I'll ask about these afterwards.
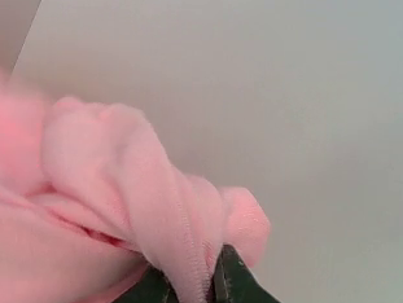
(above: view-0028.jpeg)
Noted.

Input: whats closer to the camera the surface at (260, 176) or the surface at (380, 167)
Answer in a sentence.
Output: It looks like the surface at (380, 167) is nearer.
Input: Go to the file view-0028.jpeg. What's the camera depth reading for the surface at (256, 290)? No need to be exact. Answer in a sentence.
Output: It's roughly 10 cm from the lens.
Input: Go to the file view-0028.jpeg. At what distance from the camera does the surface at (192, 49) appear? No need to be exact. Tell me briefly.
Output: About 34 cm from the camera.
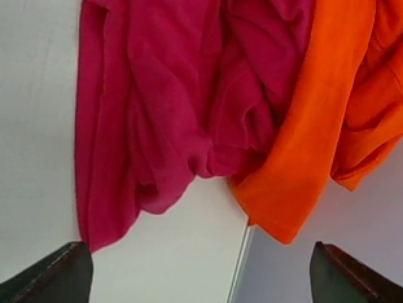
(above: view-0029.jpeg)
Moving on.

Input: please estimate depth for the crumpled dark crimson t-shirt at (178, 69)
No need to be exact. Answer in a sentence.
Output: I'd estimate 29 cm.
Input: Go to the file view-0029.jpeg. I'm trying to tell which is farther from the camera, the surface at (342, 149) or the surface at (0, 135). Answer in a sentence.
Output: That's the surface at (342, 149).
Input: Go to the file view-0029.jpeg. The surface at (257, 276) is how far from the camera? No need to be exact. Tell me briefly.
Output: About 48 cm.
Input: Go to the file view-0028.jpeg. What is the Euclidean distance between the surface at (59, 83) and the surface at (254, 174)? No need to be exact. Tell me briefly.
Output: About 21 cm apart.
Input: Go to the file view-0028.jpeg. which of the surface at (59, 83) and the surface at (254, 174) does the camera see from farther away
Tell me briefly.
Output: The surface at (59, 83), I'd say.
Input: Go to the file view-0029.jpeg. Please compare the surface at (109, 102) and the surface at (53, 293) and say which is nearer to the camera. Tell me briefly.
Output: Going with the surface at (53, 293).
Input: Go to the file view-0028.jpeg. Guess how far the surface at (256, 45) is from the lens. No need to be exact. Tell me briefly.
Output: Depth: 31 cm.
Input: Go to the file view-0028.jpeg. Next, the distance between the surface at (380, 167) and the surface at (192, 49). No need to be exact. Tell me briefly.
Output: Just about 14 cm.
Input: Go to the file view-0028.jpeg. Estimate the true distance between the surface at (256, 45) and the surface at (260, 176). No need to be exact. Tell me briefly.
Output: Estimated: 8 cm.
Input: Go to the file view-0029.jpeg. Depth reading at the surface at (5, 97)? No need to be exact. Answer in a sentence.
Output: The surface at (5, 97) sits about 25 cm away.
